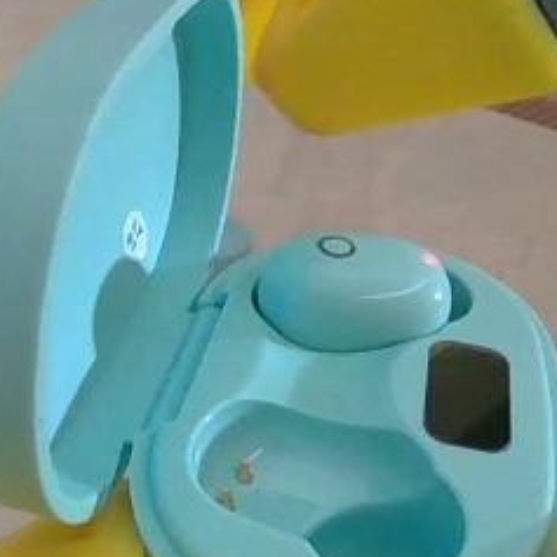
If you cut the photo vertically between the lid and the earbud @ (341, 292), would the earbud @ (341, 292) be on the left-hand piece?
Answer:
No.
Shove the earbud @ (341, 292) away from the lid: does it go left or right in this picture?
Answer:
Right.
